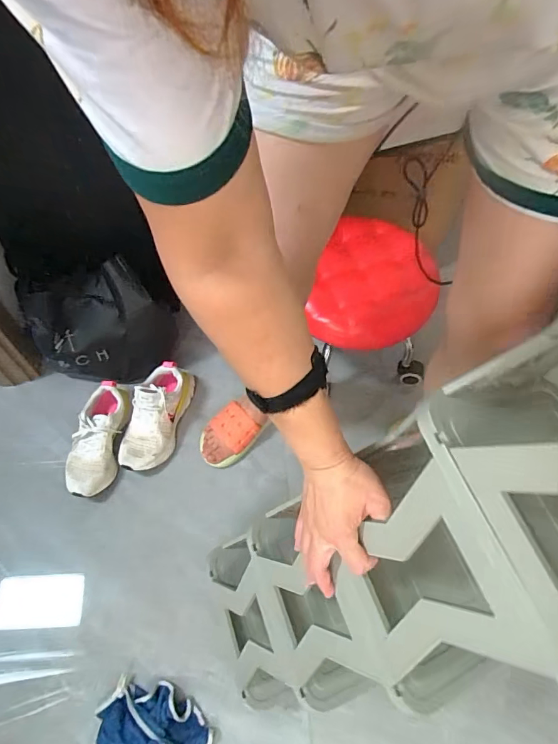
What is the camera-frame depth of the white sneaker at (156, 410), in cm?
93.6
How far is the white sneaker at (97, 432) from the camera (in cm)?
91.0
